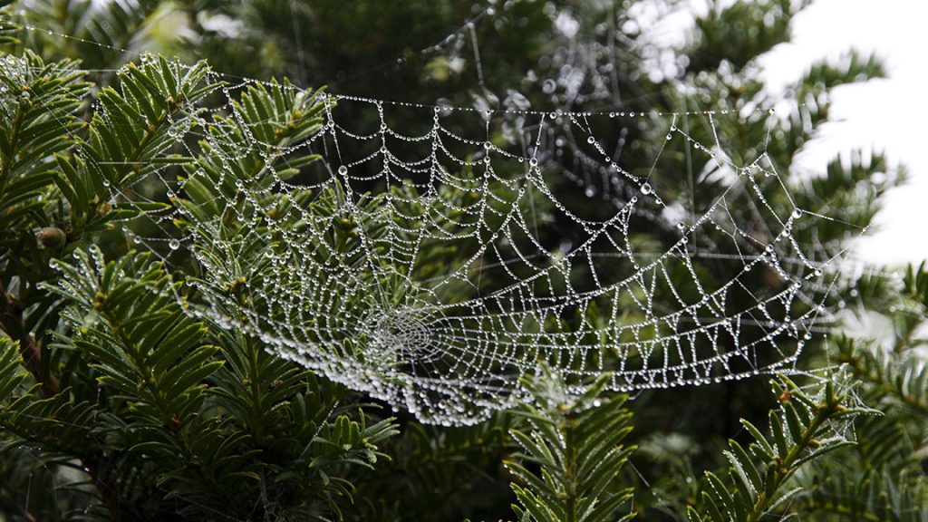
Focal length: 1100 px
Question: Who's closer to the camera, the spiral web thread seen at (x=491, y=258) or the spot at pixel (x=221, y=315)? Answer in a sentence.
Answer: The nearer one is the spot at pixel (x=221, y=315).

Question: Give me the range from the camera to the spot at pixel (x=505, y=17). Answer in a sentence.
Answer: The depth is 46.7 centimetres.

Question: Along the camera's optical axis, how much farther is the spot at pixel (x=814, y=80) than the spot at pixel (x=269, y=432)? Tell me briefly.
Answer: 19.6 centimetres, approximately.

